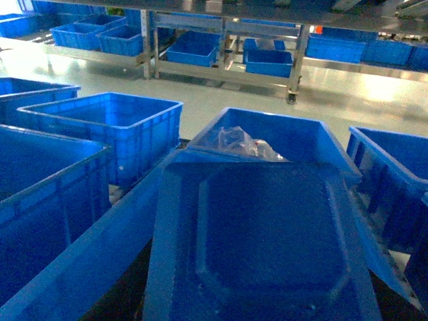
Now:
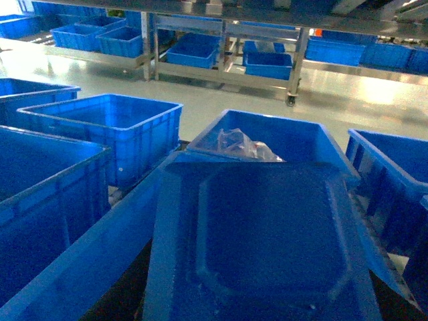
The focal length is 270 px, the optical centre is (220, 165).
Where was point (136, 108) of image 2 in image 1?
[137, 106]
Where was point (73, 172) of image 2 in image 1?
[74, 170]
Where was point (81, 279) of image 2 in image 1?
[82, 278]
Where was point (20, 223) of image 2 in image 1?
[21, 222]
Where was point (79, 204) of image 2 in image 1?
[80, 203]
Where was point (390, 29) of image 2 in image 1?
[391, 25]
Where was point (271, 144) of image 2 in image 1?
[272, 142]
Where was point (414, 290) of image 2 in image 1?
[415, 287]
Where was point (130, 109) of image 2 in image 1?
[131, 107]
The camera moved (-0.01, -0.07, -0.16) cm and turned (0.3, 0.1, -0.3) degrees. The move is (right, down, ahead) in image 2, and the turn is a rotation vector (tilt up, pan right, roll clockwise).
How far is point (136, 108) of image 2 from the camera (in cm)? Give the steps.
Same point in image 1: (137, 106)
Lens distortion: small
Corrected for the turn = (137, 106) rotated by (-0.3, -0.1, 0.3) degrees = (137, 107)
Shift in x = 137 - 136 = 1 px, too small to triangulate
Depth by eye ≈ 104.0 cm
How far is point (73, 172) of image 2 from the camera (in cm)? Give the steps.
Same point in image 1: (74, 170)
Lens distortion: small
Corrected for the turn = (74, 170) rotated by (-0.3, -0.1, 0.3) degrees = (73, 171)
Shift in y = 171 - 172 = -1 px, too small to triangulate
Depth by eye ≈ 43.5 cm
